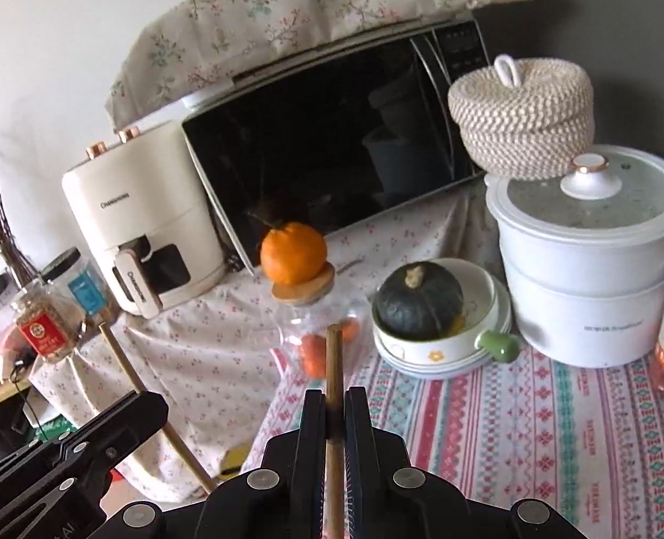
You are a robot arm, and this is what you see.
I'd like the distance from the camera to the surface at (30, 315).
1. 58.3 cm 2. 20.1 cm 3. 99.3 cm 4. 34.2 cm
1. 58.3 cm
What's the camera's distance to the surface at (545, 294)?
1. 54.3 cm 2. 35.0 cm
2. 35.0 cm
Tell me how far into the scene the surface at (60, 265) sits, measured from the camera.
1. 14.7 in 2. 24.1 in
2. 24.1 in
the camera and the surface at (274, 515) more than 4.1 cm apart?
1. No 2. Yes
2. Yes
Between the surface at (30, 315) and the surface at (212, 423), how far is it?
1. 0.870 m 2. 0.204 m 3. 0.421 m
3. 0.421 m
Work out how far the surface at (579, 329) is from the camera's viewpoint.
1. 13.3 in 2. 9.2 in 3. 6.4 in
1. 13.3 in
